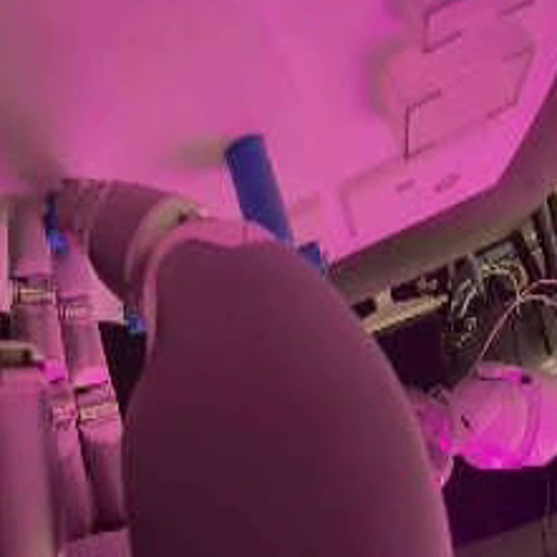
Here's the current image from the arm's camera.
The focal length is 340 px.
estimated depth of point column 437, row 180: 25.2 cm
camera range to point column 89, row 91: 9.0 cm
more distant of point column 417, row 69 / point column 245, row 21: point column 417, row 69
camera-to-point column 364, row 97 distance: 15.1 cm
